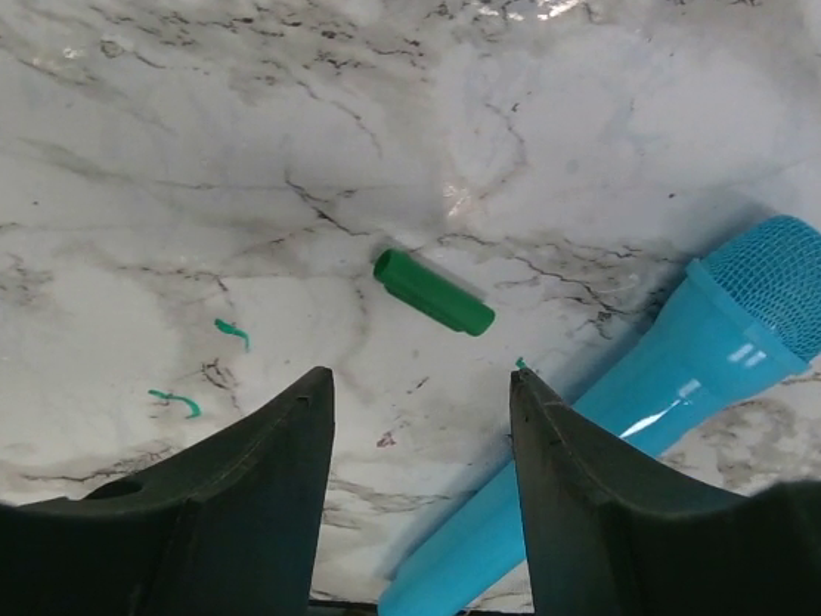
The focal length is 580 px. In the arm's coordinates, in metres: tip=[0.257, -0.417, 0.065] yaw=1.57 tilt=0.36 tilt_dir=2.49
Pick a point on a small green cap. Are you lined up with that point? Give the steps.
Small green cap: pixel (433, 291)
Spot straight below the gripper: (398, 295)
Gap right in the image ≈ 0.011 m
Gap up in the image ≈ 0.000 m
Image right, in the arm's axes = (cos(yaw), sin(yaw)) = (cos(1.57), sin(1.57)) = (0.001, 1.000)
Image up, in the arm's axes = (-sin(yaw), cos(yaw)) = (-1.000, 0.001)
Move = gap right × image right + gap up × image up = 0.011 × (0.001, 1.000) + 0.000 × (-1.000, 0.001) = (0.000, 0.011) m
New position = tip + move = (0.257, -0.417) + (0.000, 0.011) = (0.257, -0.406) m
Length of the move = √(0.000² + 0.011²) = 0.011 m
Lined up (within 0.02 m)? 0.011 < 0.02, so yes
